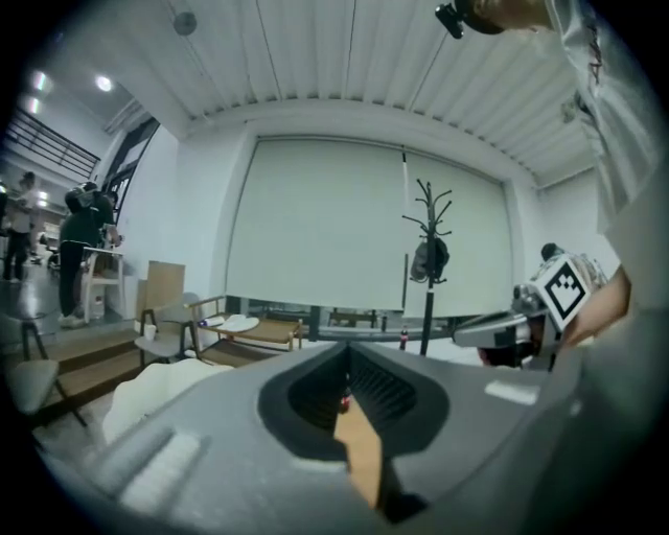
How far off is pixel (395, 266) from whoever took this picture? 144 centimeters
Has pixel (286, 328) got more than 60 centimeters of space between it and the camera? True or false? True
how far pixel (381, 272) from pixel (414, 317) 56 centimeters
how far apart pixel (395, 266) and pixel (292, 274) 95 centimeters
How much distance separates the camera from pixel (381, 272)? 143 centimeters
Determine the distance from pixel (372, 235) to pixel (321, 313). 88 centimeters
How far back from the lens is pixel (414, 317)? 141 centimeters
